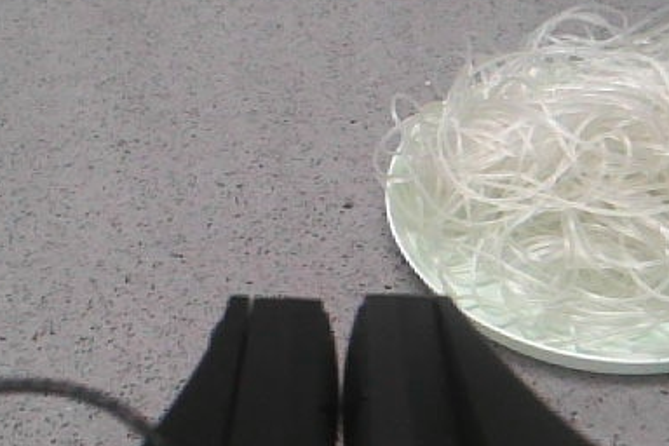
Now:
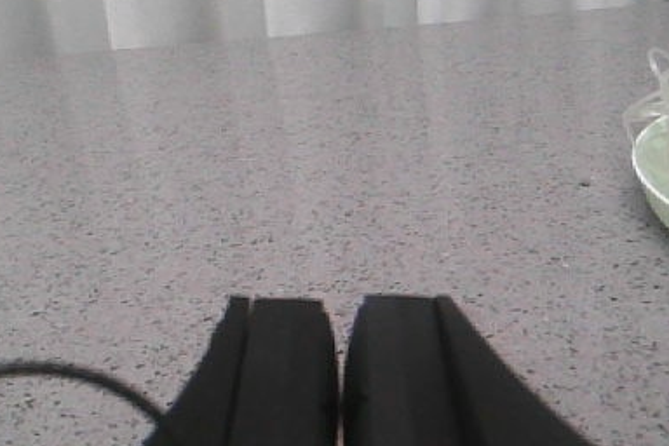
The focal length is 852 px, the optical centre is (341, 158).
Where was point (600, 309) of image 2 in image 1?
hidden
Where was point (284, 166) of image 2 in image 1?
[54, 205]
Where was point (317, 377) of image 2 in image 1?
on the gripper
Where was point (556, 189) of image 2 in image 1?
[322, 215]
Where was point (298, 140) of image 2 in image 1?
[65, 156]
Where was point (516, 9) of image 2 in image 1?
out of view
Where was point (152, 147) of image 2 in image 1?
out of view
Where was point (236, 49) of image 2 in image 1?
out of view
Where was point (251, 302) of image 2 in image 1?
on the gripper
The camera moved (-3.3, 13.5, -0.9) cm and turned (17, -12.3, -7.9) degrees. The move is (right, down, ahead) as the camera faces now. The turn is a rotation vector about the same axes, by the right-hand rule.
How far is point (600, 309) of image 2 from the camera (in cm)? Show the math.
Match in image 1: hidden, so can't triangulate
Depth by eye: about 29.0 cm
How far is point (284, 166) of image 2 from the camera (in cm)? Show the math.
Match in image 1: (54, 205)
Lens distortion: small
Corrected for the turn = (54, 205) rotated by (-17, 12.3, 7.9) degrees = (216, 433)
Parallax in y = 433 - 166 = 267 px
Pixels from centre = 433 - 158 = 275 px
Depth = (focal length * move down - pixels from centre * move ahead) / parallax = (852 * 13.5 - 275 * (-0.9)) / 267 = (11502 - (-247.5)) / 267 = 11749.5 / 267 = 44.0 cm
